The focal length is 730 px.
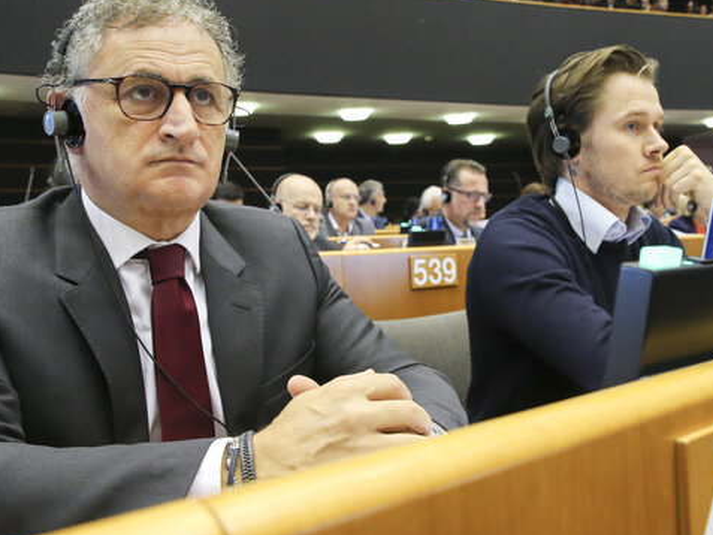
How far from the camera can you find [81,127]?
45.5 inches

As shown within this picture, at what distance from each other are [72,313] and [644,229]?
118cm

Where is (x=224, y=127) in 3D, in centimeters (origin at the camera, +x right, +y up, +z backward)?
(-22, 23, -123)

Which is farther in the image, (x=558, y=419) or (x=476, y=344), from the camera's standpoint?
(x=476, y=344)

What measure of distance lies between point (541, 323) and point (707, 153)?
44.2 ft

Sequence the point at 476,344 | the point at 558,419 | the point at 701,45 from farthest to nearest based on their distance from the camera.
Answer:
the point at 701,45, the point at 476,344, the point at 558,419

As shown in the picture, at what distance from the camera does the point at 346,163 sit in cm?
1207

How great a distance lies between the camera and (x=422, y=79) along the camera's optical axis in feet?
27.5

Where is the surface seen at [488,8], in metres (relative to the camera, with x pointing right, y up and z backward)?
(1.58, 3.09, -8.71)

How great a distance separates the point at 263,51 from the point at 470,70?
2.53m

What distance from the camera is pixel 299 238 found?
1382 millimetres

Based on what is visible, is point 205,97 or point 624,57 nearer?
point 205,97

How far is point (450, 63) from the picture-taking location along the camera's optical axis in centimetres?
853

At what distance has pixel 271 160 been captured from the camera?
10443mm

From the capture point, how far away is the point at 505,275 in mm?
1391

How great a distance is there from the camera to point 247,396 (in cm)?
114

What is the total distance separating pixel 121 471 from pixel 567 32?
9413 mm

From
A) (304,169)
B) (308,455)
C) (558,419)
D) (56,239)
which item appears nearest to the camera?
(558,419)

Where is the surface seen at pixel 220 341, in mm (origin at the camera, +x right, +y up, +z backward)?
(-208, -114, -1142)

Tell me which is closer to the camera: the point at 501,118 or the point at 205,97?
the point at 205,97

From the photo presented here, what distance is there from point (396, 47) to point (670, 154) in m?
6.91

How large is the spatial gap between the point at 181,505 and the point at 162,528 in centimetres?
2

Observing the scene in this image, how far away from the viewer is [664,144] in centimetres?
155
